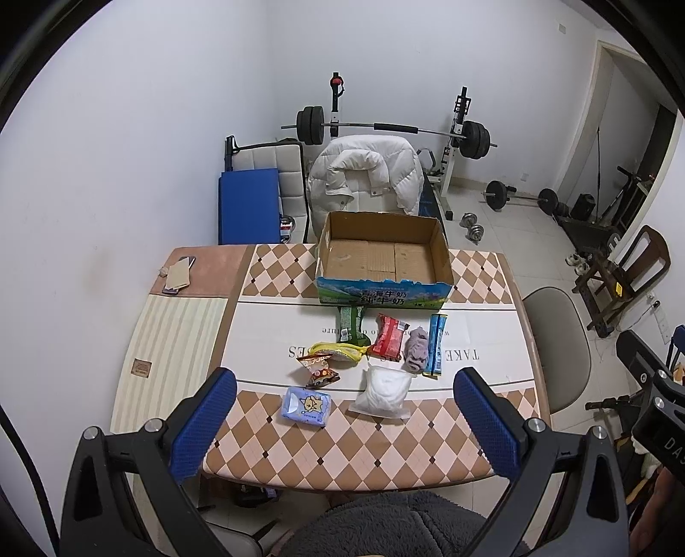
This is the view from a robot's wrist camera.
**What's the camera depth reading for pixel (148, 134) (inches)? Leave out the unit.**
22.1

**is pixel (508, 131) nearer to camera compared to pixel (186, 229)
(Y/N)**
N.

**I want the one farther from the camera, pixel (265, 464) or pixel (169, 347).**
pixel (169, 347)

